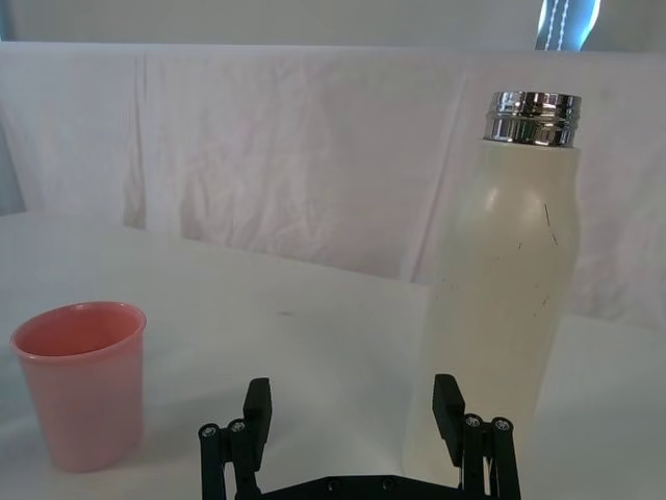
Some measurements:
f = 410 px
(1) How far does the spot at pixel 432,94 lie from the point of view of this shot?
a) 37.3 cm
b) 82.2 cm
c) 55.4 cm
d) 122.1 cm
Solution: c)
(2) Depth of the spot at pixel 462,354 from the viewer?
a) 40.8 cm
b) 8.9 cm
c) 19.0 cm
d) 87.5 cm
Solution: c)
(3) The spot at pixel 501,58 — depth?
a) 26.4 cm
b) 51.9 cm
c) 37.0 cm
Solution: b)
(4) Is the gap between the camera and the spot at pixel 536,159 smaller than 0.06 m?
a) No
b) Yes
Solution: a)
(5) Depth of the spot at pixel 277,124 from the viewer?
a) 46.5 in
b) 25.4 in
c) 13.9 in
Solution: b)
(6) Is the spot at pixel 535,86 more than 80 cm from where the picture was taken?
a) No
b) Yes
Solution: a)
